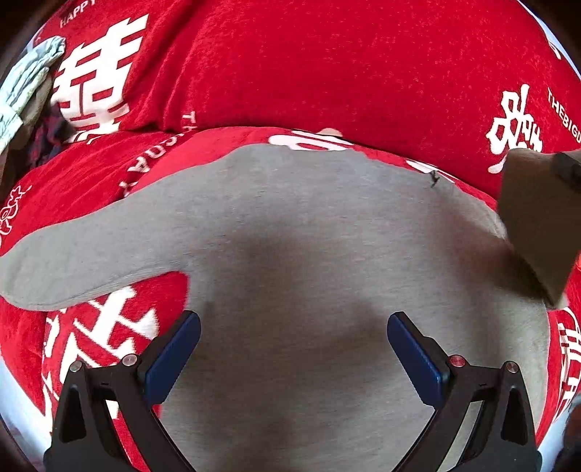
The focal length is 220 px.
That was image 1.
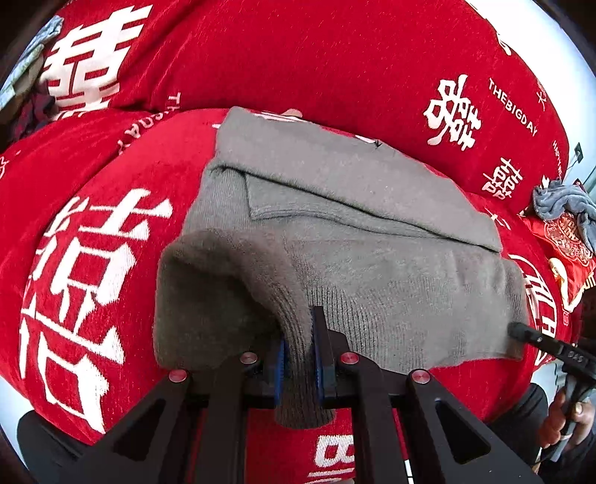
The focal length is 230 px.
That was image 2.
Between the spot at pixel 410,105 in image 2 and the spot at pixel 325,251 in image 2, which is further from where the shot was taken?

Farther: the spot at pixel 410,105 in image 2

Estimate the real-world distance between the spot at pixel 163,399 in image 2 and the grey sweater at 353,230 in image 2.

Around 0.178 m, point to point.

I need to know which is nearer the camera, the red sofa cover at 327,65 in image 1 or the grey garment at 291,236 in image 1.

That's the grey garment.

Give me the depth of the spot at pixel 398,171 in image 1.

0.268 m, roughly.

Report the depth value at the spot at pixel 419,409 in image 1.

Approximately 0.102 m.

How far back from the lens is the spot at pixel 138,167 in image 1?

Approximately 0.252 m.

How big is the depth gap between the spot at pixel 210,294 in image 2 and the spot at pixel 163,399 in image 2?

It's 0.063 m farther away.

